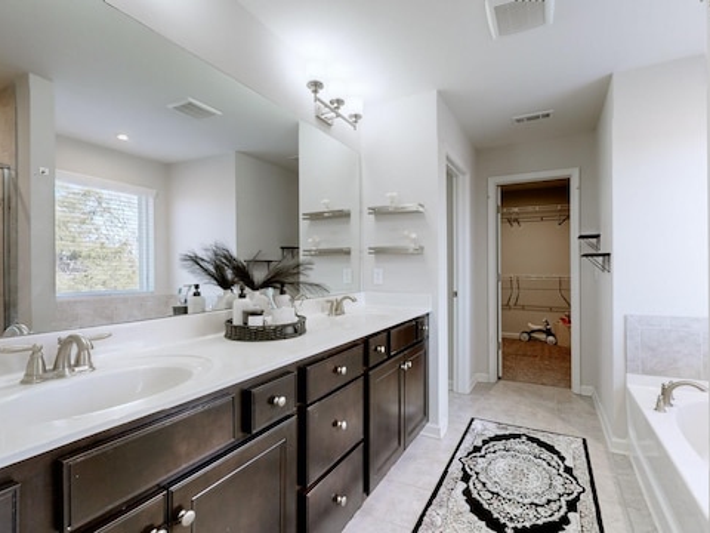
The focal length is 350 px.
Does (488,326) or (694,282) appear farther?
(488,326)

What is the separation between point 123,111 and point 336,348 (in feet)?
4.01

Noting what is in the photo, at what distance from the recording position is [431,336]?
2.46 meters

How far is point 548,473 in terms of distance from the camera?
188cm

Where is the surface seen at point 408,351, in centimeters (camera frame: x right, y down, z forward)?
(35, 53, 212)

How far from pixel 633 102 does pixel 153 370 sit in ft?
9.75

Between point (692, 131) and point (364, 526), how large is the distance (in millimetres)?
2899

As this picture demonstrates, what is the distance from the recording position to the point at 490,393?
10.5 ft

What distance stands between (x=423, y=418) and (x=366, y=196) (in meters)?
1.67

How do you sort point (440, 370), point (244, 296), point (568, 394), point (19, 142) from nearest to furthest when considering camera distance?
point (19, 142) < point (244, 296) < point (440, 370) < point (568, 394)

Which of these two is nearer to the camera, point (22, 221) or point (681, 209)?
point (22, 221)

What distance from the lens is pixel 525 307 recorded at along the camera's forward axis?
18.2 ft

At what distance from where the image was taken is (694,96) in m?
1.94

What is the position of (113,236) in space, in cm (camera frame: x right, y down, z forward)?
(-87, -11, 138)

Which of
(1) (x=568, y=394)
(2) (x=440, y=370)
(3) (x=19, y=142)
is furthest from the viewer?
(1) (x=568, y=394)

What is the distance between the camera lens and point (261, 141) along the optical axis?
1.96m

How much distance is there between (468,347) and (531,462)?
1.38 m

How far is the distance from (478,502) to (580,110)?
2923mm

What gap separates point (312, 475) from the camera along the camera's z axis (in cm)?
132

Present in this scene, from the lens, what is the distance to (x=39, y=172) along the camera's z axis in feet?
3.88

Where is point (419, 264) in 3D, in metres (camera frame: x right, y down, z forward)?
(0.49, -0.01, 2.50)

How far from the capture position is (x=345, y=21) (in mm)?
1819
